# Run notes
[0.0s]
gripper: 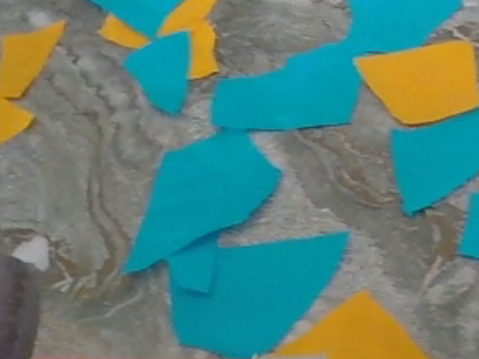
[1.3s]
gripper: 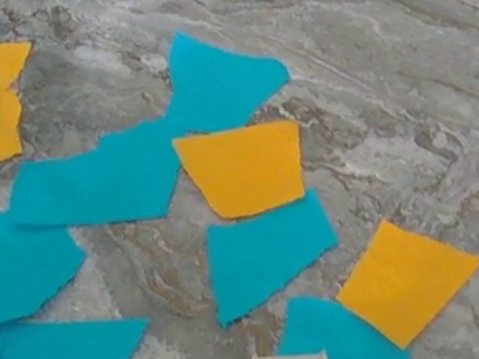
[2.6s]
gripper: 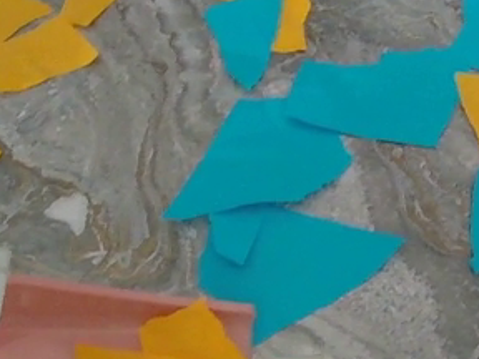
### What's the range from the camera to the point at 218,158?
311 mm

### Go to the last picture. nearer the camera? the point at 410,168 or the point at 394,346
the point at 394,346

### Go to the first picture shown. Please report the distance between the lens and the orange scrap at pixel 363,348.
265 mm

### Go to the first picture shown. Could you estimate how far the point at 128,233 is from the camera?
323 mm

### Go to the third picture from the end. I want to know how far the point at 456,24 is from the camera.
376 mm

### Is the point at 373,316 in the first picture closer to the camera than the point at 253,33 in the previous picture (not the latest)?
yes

